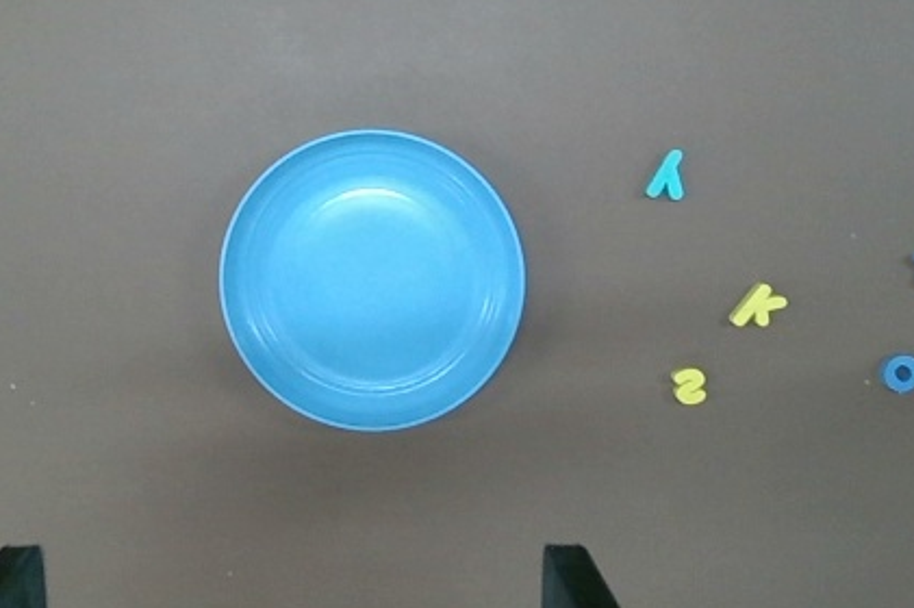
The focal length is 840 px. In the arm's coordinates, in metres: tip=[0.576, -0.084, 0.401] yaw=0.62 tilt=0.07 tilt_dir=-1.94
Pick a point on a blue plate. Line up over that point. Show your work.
Blue plate: at (370, 279)
Spot straight below the gripper: (370, 262)
Error right in the image ≈ 0.000 m
Error up in the image ≈ -0.011 m
Image right, in the arm's axes = (cos(yaw), sin(yaw)) = (cos(0.62), sin(0.62)) = (0.814, 0.581)
Image up, in the arm's axes = (-sin(yaw), cos(yaw)) = (-0.581, 0.814)
Move = error right · image right + error up · image up = 0.000 · (0.814, 0.581) + (-0.011) · (-0.581, 0.814) = (0.006, -0.009) m
Goal = tip + move = (0.576, -0.084) + (0.006, -0.009) = (0.582, -0.093) m
Distance to move = √(0.006² + (-0.009)²) = 0.011 m
Lined up to begin with (within 0.02 m)? 0.011 < 0.02, so yes
